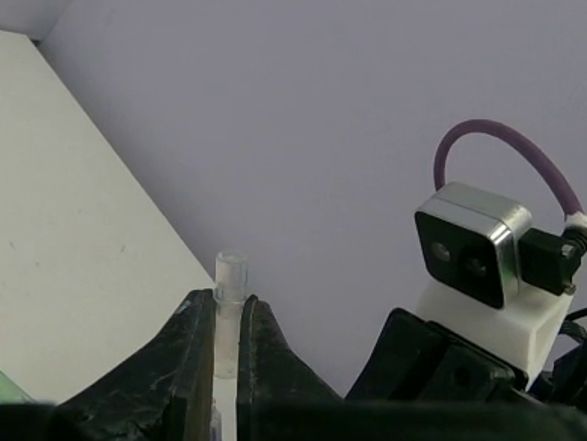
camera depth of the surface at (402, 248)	74.5 centimeters.
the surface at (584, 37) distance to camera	65.7 centimeters.
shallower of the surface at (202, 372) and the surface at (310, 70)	The surface at (202, 372).
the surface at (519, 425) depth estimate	3.4 centimeters.
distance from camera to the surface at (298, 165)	77.2 centimeters.
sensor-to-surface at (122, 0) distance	81.6 centimeters.
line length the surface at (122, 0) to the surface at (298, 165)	33.9 centimeters.
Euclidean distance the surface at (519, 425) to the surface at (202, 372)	7.1 centimeters.
